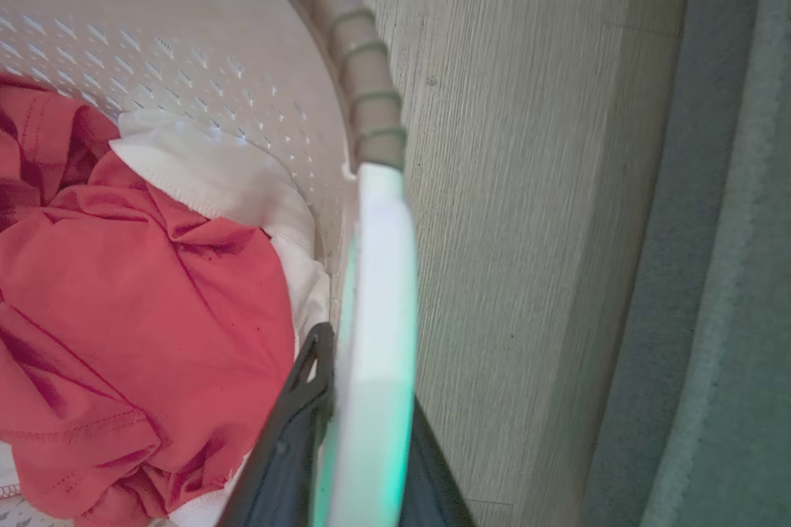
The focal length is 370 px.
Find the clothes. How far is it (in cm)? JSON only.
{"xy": [109, 303], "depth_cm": 16.7}
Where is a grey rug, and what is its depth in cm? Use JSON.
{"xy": [731, 303], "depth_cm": 10.5}
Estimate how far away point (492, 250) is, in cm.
22.8
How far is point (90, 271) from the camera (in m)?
0.168
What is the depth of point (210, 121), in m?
0.165
